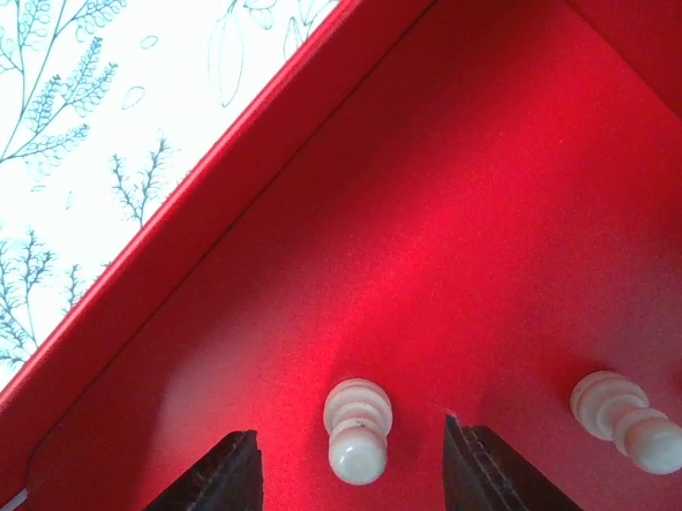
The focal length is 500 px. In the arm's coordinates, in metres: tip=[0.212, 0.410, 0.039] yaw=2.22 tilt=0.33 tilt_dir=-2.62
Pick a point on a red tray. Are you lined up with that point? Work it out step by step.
Red tray: at (467, 225)
Where the gripper would land: (362, 456)
Offset right in the picture ~ 0.026 m
Offset up in the picture ~ 0.044 m
Picture right, in the arm's axes = (cos(yaw), sin(yaw)) = (cos(2.22), sin(2.22)) = (-0.605, 0.797)
Picture up, in the arm's axes = (-sin(yaw), cos(yaw)) = (-0.797, -0.605)
Move = offset right * picture right + offset up * picture up = 0.026 * (-0.605, 0.797) + 0.044 * (-0.797, -0.605) = (-0.051, -0.006) m
Goal = tip + move = (0.212, 0.410) + (-0.051, -0.006) = (0.161, 0.404) m
Distance to move = sqrt((-0.051)**2 + (-0.006)**2) = 0.051 m
Lined up (within 0.02 m)? 0.051 >= 0.02, so no
